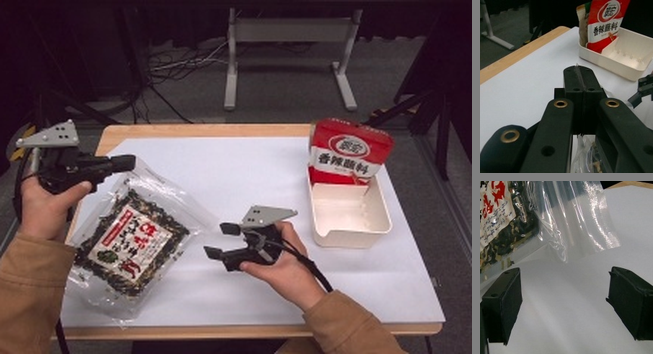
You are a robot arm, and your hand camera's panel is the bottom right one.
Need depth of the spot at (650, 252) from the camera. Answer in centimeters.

Its depth is about 25.1 centimeters.

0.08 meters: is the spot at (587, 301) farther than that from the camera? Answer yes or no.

yes

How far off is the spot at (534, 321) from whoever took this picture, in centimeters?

It's roughly 19.1 centimeters from the lens.

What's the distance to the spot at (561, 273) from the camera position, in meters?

I'd say 0.242 meters.

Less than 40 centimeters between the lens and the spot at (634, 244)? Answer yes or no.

yes

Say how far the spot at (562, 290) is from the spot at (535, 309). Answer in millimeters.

It's about 46 millimeters.

